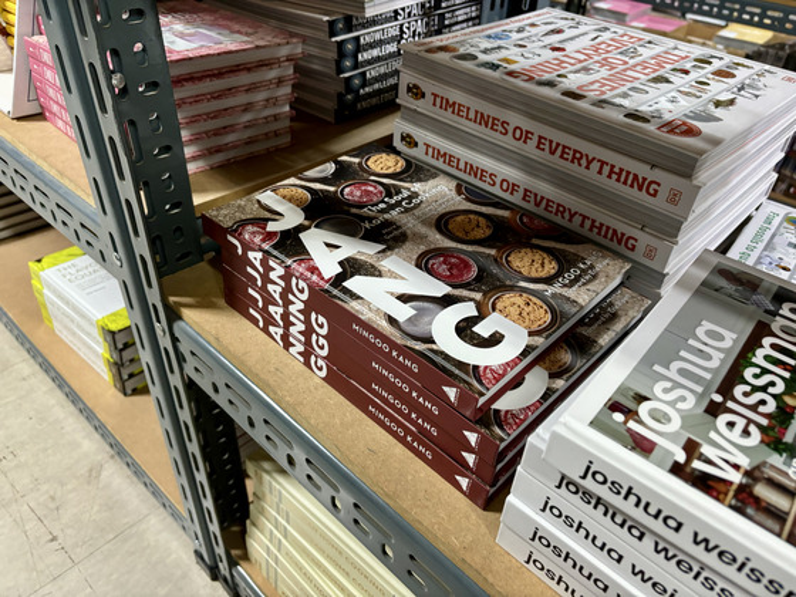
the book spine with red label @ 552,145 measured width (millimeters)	30
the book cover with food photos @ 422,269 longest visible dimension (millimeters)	281
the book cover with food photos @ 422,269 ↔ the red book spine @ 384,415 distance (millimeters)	111
